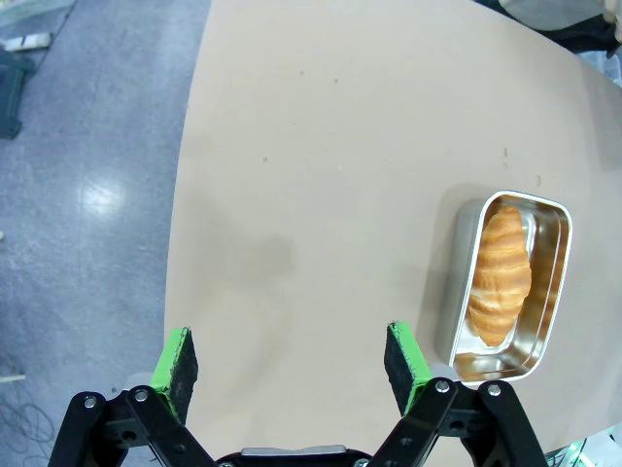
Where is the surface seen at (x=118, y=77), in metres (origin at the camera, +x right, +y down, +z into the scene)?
(-0.671, -0.560, 1.010)

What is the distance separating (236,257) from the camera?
0.308 metres

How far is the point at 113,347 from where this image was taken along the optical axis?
1.122 metres

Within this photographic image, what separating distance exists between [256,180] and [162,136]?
917mm

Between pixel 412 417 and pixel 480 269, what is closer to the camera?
pixel 412 417

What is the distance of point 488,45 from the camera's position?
30.8 centimetres

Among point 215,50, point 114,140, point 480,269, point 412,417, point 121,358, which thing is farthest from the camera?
point 121,358

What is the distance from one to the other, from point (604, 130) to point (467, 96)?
24.0cm

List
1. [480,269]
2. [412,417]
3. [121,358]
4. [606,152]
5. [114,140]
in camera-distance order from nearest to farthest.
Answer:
[412,417]
[480,269]
[606,152]
[114,140]
[121,358]

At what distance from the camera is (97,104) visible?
1.015 m

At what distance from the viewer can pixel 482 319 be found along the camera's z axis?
1.051ft

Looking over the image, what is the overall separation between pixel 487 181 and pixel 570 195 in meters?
0.137

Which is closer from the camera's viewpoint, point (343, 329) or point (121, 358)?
point (343, 329)

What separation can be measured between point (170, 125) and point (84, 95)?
1.249ft

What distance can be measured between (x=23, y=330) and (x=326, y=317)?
58.00 inches

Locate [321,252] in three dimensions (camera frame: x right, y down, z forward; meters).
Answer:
(0.009, 0.013, 0.317)

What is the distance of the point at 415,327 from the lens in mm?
341

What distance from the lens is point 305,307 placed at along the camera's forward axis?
12.69 inches

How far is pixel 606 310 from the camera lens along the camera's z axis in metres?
0.384

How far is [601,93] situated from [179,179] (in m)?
0.536

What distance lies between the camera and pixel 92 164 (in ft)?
3.412

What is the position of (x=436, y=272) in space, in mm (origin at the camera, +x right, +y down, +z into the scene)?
(125, 34, 335)

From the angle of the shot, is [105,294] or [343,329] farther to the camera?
[105,294]
